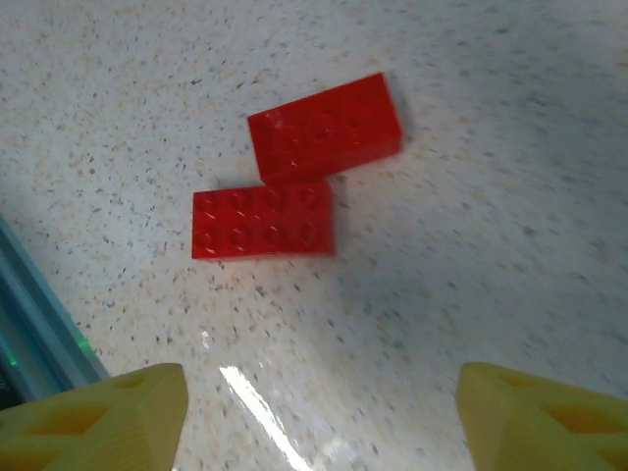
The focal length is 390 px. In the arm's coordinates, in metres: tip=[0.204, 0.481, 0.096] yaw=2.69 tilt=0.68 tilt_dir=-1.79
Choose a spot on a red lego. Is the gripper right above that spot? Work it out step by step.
Red lego: at (337, 130)
Spot straight below the gripper: (354, 352)
Offset right in the picture ≈ -0.002 m
Offset up in the picture ≈ 0.093 m
Picture right, in the arm's axes = (cos(yaw), sin(yaw)) = (cos(2.69), sin(2.69)) = (-0.900, 0.436)
Picture up, in the arm's axes = (-sin(yaw), cos(yaw)) = (-0.436, -0.900)
Move = offset right · picture right + offset up · picture up = -0.002 · (-0.900, 0.436) + 0.093 · (-0.436, -0.900) = (-0.039, -0.085) m
Target = tip + move = (0.204, 0.481) + (-0.039, -0.085) = (0.165, 0.396) m
Distance to move = √((-0.039)² + (-0.085)²) = 0.094 m
Lined up (within 0.02 m)? 0.094 ≥ 0.02, so no
